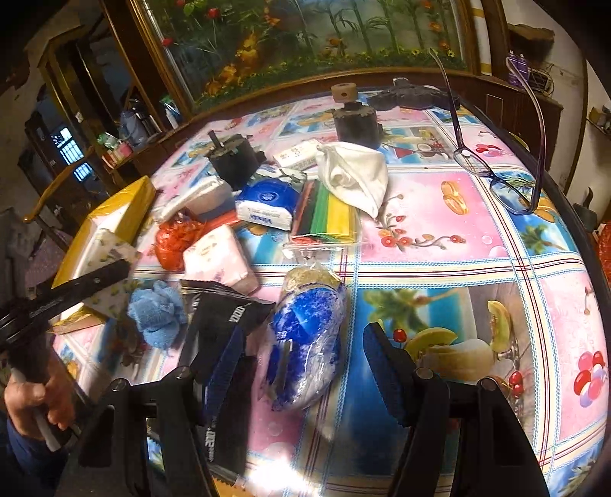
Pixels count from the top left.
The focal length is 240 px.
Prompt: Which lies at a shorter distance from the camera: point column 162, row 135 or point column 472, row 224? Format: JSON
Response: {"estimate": "point column 472, row 224"}

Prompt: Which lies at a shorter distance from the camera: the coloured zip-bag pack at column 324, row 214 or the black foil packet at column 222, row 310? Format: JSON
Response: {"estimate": "black foil packet"}

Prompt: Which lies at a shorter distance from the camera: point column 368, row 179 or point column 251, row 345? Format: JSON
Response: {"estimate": "point column 251, row 345"}

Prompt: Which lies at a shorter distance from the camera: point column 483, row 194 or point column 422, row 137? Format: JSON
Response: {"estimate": "point column 483, row 194"}

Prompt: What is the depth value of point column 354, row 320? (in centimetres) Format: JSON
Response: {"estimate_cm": 15.1}

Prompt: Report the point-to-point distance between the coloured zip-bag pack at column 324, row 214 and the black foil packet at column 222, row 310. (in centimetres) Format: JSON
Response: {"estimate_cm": 11.2}

